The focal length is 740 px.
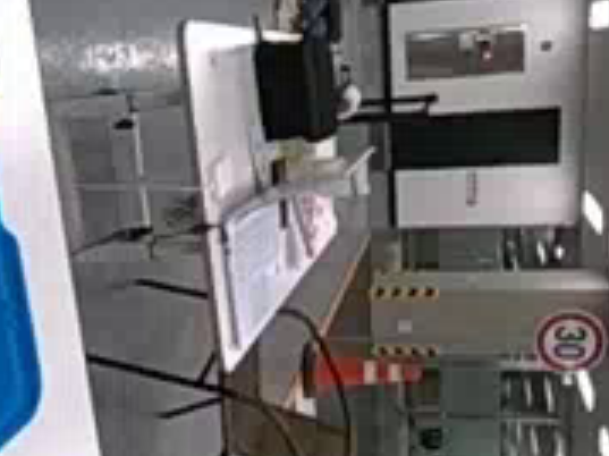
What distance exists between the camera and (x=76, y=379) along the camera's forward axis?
665mm

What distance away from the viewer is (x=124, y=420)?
2416mm

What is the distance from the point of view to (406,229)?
10.220m

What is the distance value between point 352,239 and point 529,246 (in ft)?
10.594

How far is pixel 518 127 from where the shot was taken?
9.441m

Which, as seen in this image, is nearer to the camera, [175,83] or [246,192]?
[246,192]

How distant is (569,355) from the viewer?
4.960m

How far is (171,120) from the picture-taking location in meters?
2.926

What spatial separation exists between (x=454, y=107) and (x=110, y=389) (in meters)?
7.915

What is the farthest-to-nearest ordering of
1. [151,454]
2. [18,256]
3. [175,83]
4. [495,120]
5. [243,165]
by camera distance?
[495,120] > [175,83] > [151,454] > [243,165] > [18,256]

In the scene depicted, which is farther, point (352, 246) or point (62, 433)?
point (352, 246)

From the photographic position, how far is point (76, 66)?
2.251 meters

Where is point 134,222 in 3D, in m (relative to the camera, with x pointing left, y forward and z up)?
(0.591, 2.533, 0.015)

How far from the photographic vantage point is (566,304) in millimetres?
7937

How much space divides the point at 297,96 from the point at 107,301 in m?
1.160

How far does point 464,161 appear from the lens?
9747 millimetres

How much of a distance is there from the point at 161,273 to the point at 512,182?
7.596 meters

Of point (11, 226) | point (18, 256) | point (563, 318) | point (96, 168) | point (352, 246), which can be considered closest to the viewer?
point (18, 256)

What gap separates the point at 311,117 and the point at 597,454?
778.8cm

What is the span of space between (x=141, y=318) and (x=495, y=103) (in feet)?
25.137

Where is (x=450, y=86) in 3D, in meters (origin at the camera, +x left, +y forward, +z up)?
(-1.811, 9.500, 1.749)

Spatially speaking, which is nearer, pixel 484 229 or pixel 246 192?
pixel 246 192

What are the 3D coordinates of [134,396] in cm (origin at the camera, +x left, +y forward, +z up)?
(59.4, 250.2, -58.9)
